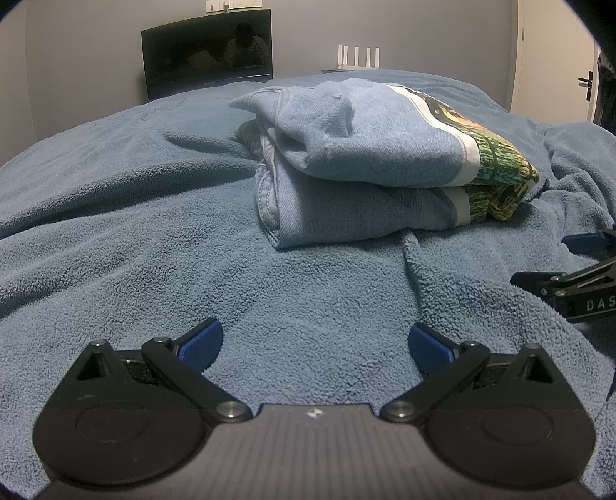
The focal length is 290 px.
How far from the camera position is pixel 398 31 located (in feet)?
5.20

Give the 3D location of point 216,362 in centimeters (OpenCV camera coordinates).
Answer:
(-4.7, 5.0, 12.5)

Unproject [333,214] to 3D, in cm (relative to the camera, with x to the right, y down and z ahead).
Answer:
(1.2, -2.9, 19.1)

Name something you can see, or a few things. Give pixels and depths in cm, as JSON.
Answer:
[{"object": "blue terry blanket", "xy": [153, 239], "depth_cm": 18.3}]

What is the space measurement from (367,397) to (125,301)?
0.15 metres

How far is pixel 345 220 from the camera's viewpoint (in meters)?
0.19

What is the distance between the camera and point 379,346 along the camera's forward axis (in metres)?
0.14

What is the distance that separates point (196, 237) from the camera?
202 mm

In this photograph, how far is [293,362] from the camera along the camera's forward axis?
0.13 m

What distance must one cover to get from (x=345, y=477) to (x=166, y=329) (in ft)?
0.42

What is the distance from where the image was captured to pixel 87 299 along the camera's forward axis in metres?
0.15

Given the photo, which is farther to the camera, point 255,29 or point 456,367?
point 255,29

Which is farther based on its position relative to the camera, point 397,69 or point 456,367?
point 397,69

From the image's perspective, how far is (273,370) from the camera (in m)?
0.12

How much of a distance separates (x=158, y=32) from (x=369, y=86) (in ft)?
5.67

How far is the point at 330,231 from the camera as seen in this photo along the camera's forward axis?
19.4 centimetres

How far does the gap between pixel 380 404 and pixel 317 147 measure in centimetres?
14.1

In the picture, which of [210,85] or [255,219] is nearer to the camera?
[255,219]
